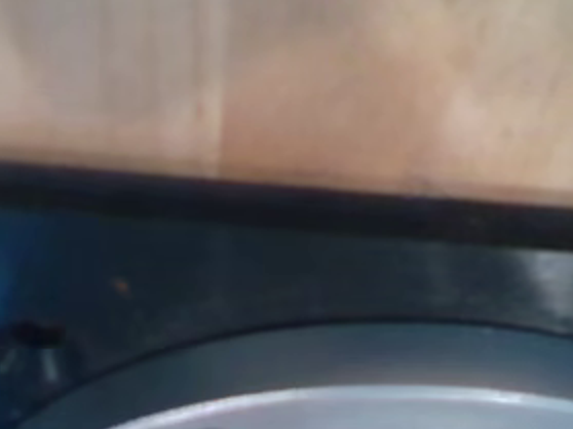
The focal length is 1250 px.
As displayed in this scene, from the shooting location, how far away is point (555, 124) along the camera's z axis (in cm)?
12.5

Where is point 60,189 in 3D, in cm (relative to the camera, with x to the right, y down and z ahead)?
(-2.4, -0.3, 13.0)

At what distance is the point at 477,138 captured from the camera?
0.416 feet

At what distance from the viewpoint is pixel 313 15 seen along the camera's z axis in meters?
0.117

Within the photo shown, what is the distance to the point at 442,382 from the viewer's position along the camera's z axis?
5.11 inches

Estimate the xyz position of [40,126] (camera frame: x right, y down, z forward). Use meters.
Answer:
(-0.025, -0.009, 0.127)

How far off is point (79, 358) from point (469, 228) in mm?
47

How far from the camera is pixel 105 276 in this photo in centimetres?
13.5

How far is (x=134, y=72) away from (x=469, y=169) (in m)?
0.035

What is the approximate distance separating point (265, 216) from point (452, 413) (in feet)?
0.097

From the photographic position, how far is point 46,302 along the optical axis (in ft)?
0.453

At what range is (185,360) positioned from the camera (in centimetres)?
13.4

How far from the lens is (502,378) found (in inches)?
5.12

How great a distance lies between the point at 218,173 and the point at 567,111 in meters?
0.035

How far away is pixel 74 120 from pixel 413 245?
37mm

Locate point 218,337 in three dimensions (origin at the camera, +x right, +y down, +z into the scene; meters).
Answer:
(-0.007, 0.013, 0.135)

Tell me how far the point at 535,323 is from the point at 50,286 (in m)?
0.053

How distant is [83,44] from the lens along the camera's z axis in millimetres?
120
